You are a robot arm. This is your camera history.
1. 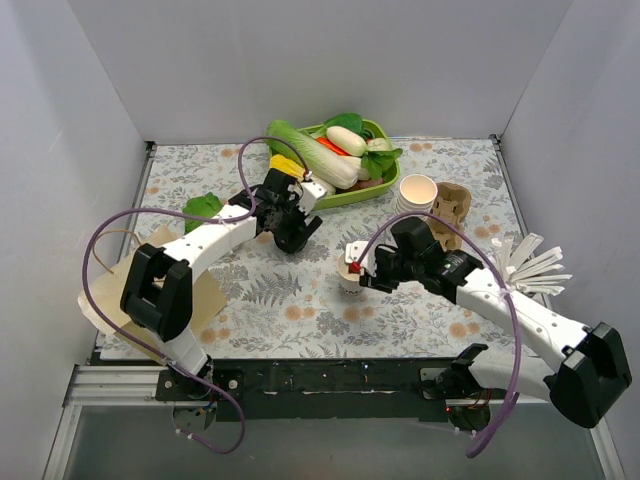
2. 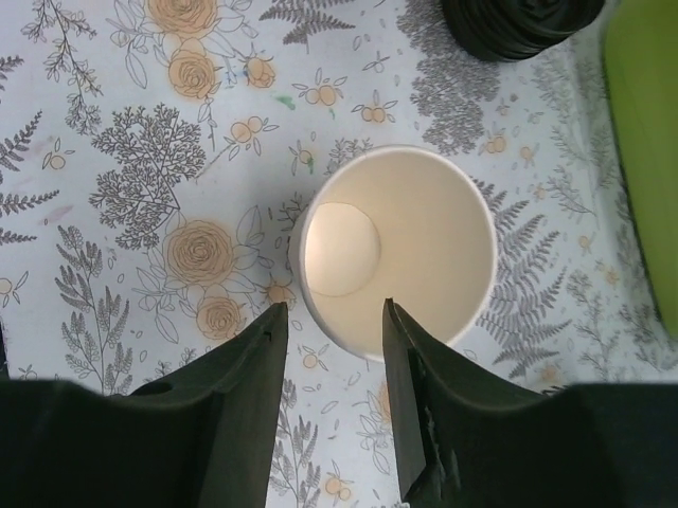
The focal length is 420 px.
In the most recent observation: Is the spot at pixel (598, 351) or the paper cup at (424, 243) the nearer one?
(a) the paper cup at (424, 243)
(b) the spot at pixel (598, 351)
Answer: a
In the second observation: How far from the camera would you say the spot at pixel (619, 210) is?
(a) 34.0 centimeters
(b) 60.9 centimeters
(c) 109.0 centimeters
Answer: a
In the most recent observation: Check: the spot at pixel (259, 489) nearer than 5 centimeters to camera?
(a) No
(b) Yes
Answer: a
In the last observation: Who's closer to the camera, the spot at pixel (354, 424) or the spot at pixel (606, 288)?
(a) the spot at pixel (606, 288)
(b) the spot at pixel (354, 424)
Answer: b
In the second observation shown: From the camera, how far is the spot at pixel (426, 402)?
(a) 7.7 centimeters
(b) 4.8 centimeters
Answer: a
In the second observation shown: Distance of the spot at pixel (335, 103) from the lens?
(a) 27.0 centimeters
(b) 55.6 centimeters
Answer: a
